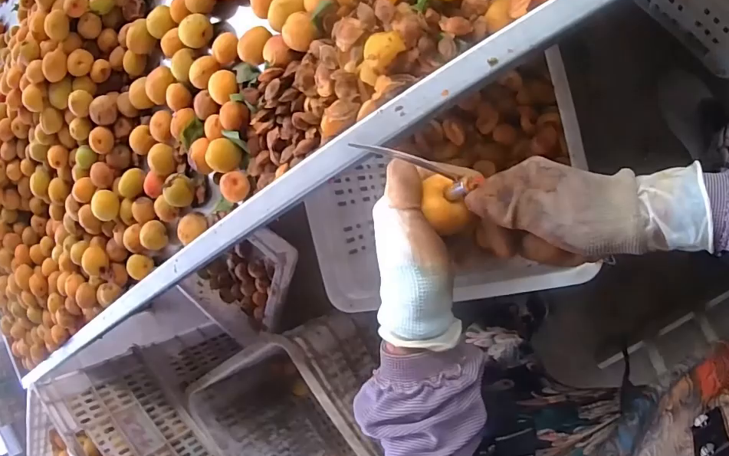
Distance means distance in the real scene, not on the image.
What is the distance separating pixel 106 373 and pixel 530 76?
3.165 ft

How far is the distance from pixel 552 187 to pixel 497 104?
473 mm

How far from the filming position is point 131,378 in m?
0.90

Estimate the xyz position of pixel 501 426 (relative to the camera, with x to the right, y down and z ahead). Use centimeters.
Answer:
(12.1, 18.7, 39.6)

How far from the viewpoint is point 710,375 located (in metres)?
0.28

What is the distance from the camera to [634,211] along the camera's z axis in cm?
24.5

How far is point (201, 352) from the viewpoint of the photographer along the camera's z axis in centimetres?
102.8

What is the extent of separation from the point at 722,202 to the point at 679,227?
3.2 centimetres

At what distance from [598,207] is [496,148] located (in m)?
0.43

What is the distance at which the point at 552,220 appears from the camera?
0.853 feet

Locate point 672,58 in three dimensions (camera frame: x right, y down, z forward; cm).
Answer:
(48.6, -26.2, 59.6)

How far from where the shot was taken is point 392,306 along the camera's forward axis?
317 millimetres

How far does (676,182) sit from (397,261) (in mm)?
183

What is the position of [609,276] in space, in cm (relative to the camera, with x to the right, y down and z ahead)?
(40.6, 9.1, 71.0)

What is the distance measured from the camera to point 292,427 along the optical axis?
0.98 meters

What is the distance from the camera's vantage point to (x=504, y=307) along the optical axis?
2.116ft

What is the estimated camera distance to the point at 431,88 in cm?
34.4
